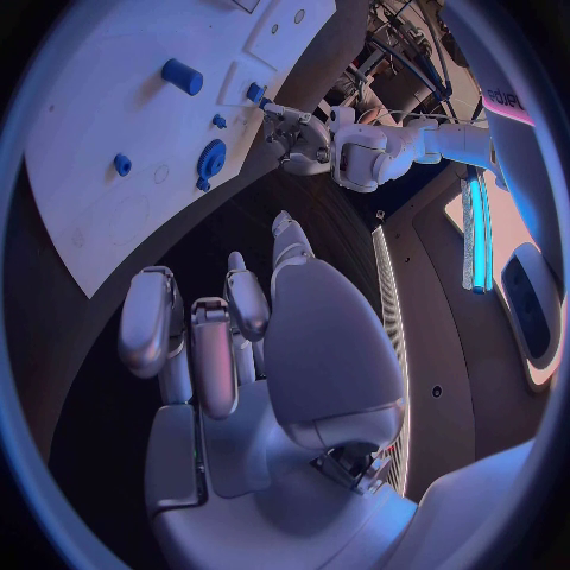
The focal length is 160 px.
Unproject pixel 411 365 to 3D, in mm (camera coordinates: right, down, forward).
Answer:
(1163, 569, 1073)

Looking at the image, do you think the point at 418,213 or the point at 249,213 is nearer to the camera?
the point at 249,213

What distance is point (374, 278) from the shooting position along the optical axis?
1.908 meters

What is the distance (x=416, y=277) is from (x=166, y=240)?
7.199 feet

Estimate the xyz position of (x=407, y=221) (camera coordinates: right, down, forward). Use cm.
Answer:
(205.8, -82.5, 202.7)

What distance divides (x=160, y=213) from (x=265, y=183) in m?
1.007

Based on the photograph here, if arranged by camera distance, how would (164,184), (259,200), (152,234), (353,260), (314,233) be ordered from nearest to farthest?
(164,184), (152,234), (259,200), (314,233), (353,260)

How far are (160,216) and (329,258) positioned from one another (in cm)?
120.7

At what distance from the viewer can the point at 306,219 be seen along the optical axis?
127.2cm

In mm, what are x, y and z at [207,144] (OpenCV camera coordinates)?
(-114, -176, 198)

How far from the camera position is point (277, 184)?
1.184m

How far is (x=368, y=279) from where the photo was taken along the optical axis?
1.726 m

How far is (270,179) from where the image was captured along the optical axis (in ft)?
3.727

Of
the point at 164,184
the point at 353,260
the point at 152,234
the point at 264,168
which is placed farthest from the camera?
the point at 353,260

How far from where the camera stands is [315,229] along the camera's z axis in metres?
1.300

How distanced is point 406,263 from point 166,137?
2389 millimetres

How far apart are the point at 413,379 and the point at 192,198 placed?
167.3 centimetres

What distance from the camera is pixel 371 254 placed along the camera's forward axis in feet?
7.329

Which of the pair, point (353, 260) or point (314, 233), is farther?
point (353, 260)

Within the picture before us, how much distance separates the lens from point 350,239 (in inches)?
72.68

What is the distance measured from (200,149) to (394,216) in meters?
3.239

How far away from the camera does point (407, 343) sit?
120.9cm

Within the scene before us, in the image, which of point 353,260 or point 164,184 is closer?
point 164,184
